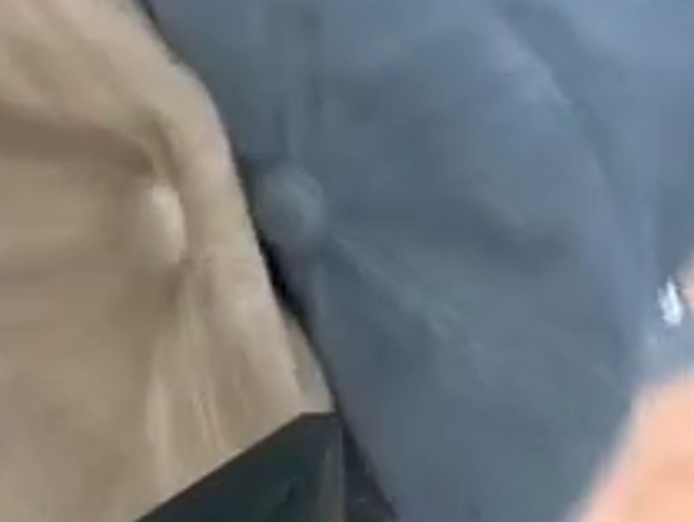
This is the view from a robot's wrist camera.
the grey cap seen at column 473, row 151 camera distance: 0.225 meters
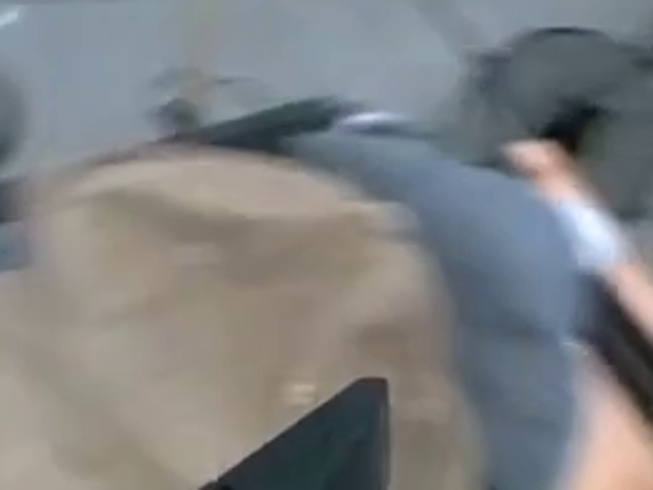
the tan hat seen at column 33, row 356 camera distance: 0.274 meters
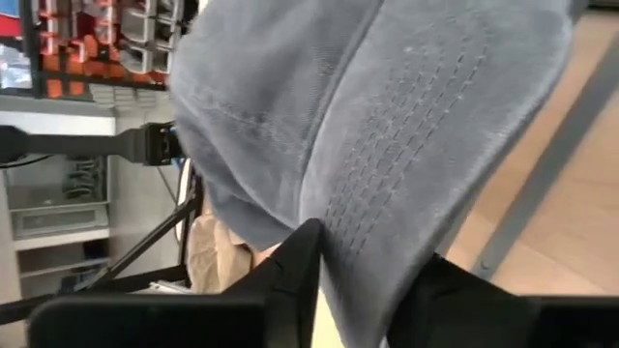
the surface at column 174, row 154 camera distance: 0.688 meters
